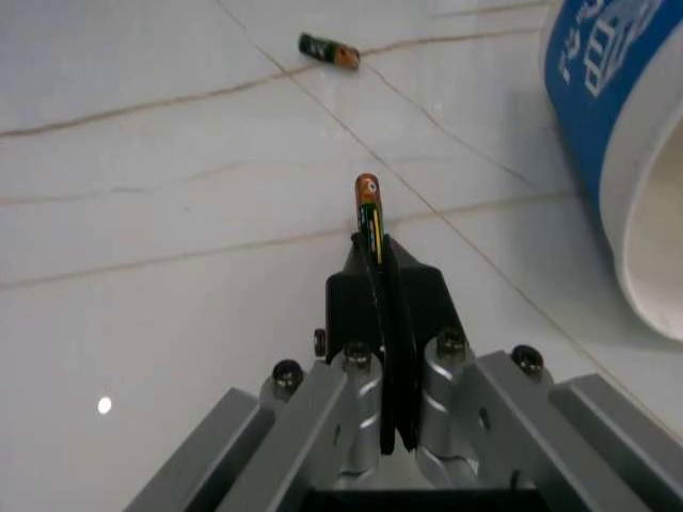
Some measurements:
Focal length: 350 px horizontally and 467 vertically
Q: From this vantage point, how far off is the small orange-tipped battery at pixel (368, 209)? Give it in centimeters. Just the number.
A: 13.9
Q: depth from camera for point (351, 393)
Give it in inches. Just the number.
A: 3.3
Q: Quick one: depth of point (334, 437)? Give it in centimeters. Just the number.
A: 7.5
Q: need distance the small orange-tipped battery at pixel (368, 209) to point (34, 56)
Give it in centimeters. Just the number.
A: 32.5
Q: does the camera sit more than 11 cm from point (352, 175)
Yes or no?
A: yes
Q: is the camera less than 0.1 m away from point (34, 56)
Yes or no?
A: no
